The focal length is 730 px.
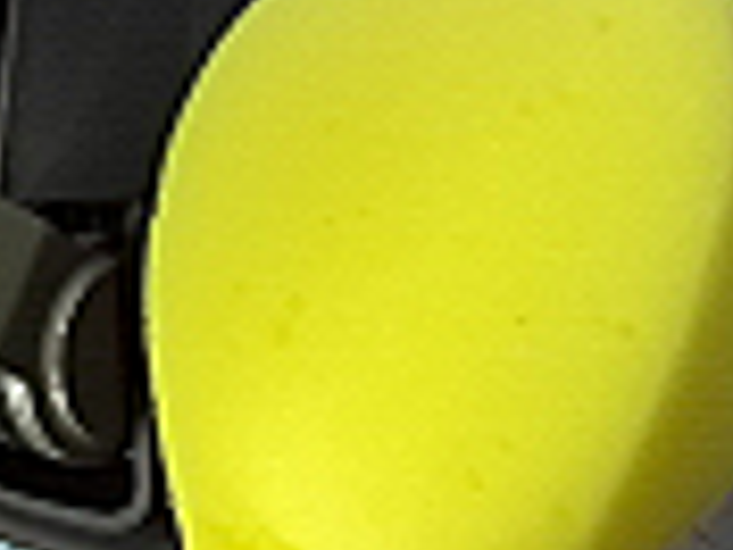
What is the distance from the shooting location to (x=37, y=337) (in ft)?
1.12

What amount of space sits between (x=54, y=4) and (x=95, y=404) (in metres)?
0.30

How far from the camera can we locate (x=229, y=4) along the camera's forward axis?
431mm

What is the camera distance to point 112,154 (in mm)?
471

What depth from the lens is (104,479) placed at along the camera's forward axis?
0.46 meters

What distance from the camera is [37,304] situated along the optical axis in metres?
0.34

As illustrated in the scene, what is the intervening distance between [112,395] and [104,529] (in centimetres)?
9.4

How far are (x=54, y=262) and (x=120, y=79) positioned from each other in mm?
170

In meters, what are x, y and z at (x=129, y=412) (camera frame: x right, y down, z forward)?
(-0.129, 0.075, 0.385)

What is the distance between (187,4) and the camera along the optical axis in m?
0.45

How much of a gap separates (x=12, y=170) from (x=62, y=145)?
1.97 inches

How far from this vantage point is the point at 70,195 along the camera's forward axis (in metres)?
0.48

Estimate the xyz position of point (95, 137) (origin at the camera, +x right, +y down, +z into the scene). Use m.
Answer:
(-0.180, -0.091, 0.477)

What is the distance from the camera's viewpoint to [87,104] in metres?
0.48

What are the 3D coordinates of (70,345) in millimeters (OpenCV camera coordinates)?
(-146, 35, 349)

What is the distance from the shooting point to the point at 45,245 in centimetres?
34.8
